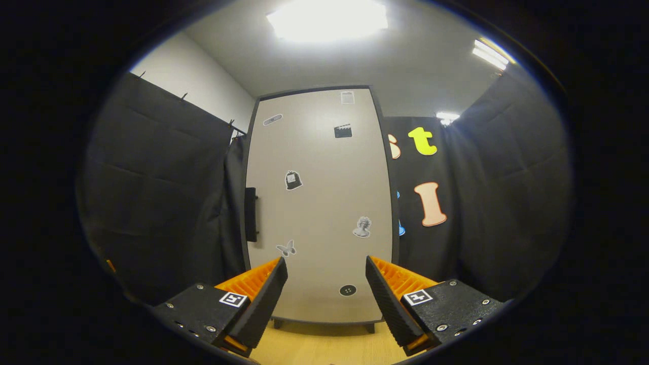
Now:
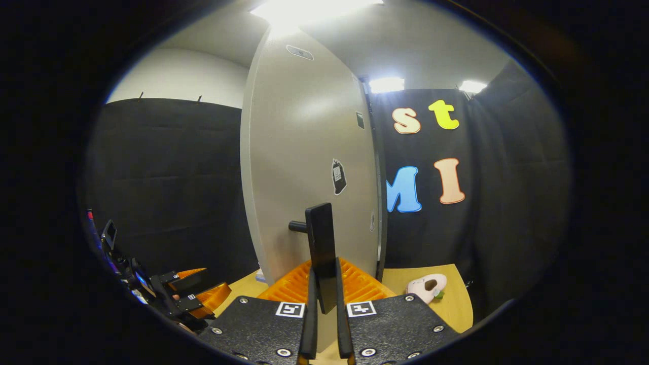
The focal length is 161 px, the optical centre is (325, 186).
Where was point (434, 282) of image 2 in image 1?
hidden
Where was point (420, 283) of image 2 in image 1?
hidden
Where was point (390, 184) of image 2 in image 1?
hidden
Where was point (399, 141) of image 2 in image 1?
hidden
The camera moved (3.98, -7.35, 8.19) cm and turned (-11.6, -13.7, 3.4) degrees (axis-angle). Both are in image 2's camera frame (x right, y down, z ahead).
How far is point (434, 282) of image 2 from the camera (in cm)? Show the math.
Match in image 1: hidden, so can't triangulate
Depth ~ 43.5 cm
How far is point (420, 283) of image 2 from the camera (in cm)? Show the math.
Match in image 1: hidden, so can't triangulate
Depth ~ 46.4 cm
